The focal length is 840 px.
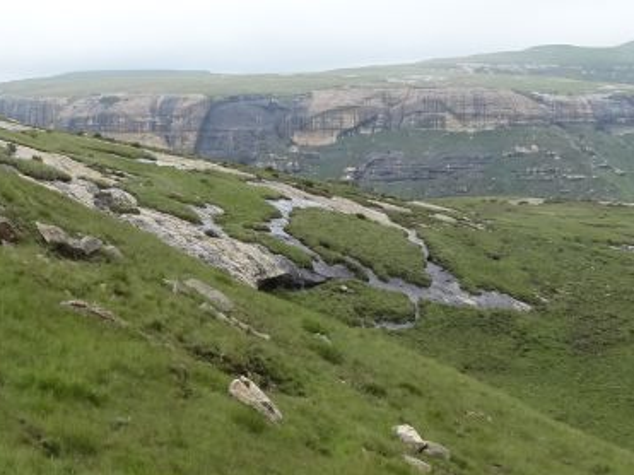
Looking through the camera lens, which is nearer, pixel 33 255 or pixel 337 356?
pixel 33 255

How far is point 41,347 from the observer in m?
17.6

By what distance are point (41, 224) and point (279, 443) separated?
52.8 feet

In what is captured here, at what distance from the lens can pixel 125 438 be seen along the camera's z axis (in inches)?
581

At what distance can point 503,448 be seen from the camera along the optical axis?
2867cm

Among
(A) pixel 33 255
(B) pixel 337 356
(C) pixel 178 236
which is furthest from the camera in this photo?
(C) pixel 178 236

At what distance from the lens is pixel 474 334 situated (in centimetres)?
7105

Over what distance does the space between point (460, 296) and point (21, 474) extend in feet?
228

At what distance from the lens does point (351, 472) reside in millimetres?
18256

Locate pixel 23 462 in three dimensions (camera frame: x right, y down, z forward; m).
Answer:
(-4.44, 3.40, 11.81)

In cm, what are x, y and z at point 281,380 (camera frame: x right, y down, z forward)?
(-120, 411, 2416)

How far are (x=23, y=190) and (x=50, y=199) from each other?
3405mm

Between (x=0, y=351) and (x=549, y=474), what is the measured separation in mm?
17655

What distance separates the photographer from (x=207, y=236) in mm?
67005

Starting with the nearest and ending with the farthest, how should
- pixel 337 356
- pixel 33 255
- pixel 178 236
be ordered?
pixel 33 255 → pixel 337 356 → pixel 178 236

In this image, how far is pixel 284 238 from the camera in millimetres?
78843

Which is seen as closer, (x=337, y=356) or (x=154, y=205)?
(x=337, y=356)

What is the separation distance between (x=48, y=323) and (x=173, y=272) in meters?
14.7

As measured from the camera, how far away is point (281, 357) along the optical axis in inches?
1020

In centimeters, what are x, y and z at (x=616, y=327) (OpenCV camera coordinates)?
(2393, 798, 7883)

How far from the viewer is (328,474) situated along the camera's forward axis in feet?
57.8

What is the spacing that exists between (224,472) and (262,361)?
30.3ft
